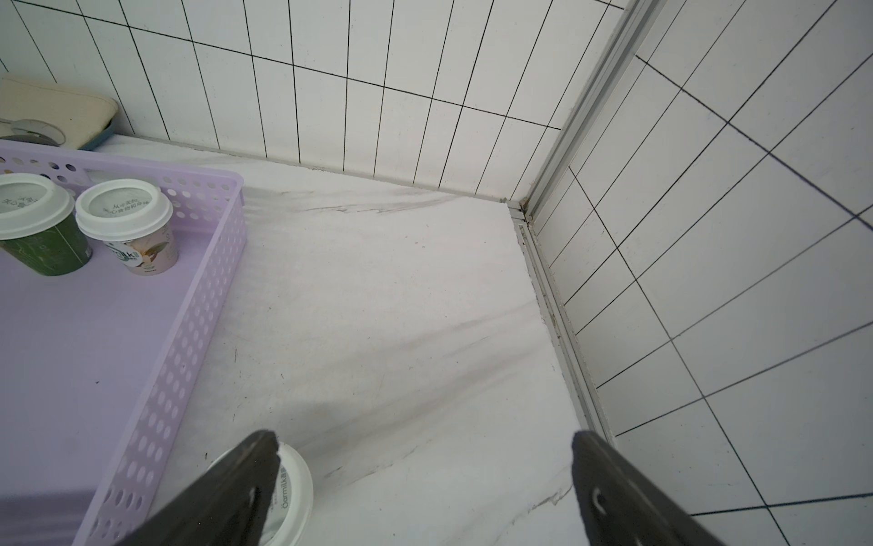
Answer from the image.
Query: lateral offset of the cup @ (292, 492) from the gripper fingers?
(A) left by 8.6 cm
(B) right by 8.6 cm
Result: A
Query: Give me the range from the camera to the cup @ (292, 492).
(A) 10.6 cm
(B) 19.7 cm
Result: B
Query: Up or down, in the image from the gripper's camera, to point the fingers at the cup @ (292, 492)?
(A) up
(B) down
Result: B
